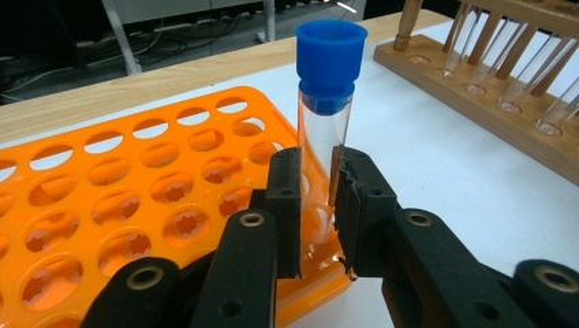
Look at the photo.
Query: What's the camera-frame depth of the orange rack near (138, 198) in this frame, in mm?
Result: Roughly 122 millimetres.
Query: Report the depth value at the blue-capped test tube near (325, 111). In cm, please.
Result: Looks like 6.4 centimetres.
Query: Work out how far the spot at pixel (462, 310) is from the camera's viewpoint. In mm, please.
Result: The spot at pixel (462, 310) sits about 46 millimetres away.
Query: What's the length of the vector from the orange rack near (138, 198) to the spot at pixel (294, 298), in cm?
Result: Looks like 7.5 centimetres.
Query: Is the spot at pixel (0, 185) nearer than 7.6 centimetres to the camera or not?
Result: no
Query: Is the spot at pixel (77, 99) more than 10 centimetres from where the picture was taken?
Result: yes
